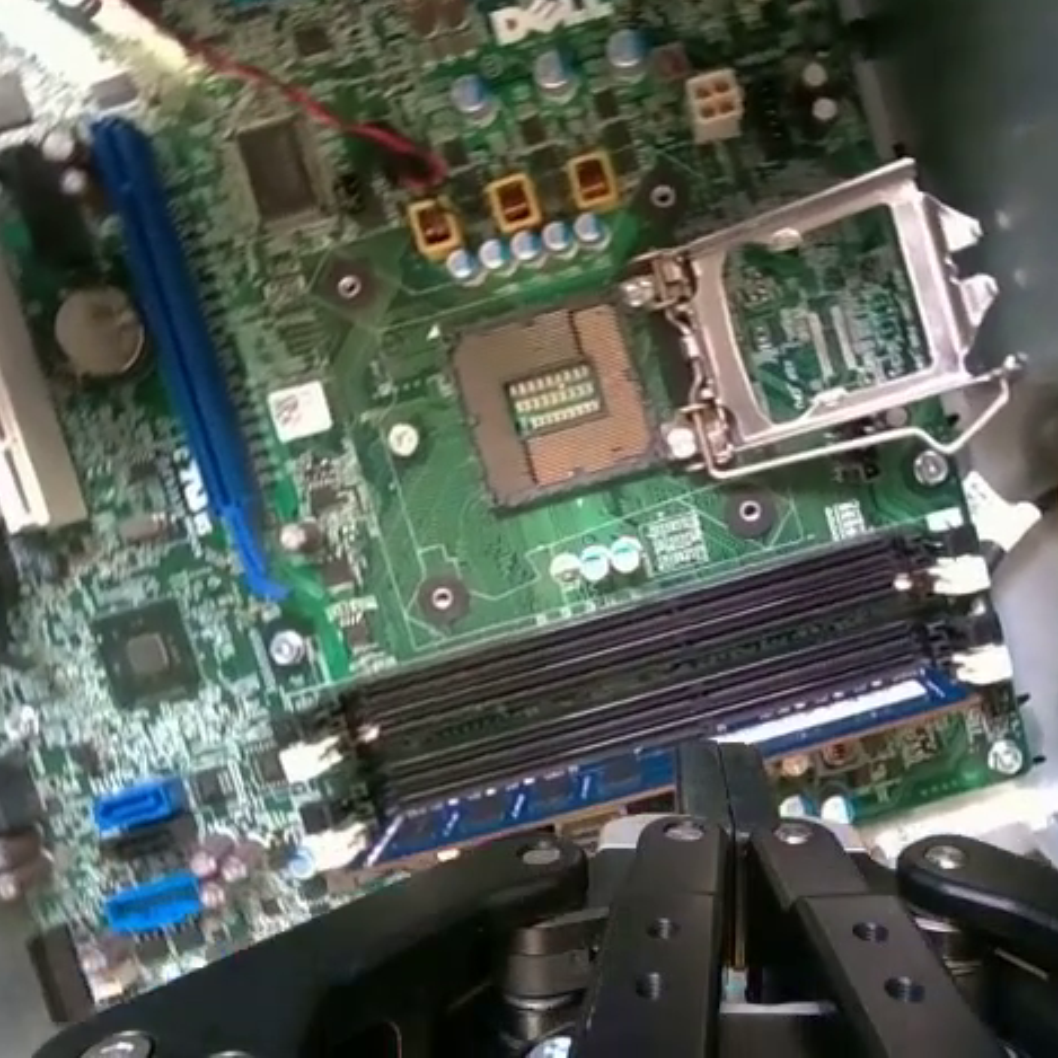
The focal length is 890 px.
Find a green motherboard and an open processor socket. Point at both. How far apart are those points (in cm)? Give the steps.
Green motherboard: at (386, 519), depth ≈ 20.7 cm
Open processor socket: at (553, 391), depth ≈ 20.5 cm
Offset across the image ≈ 4.9 cm
Depth offset = 20.7 − 20.5 = 0.2 cm
Total distance = √(offset across the image² + depth offset²) = √(4.9² + 0.2²) = 4.9 cm
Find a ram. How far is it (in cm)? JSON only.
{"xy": [589, 783], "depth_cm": 19.3}
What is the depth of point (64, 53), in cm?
19.8
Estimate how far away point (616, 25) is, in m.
0.20
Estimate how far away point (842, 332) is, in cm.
20.5
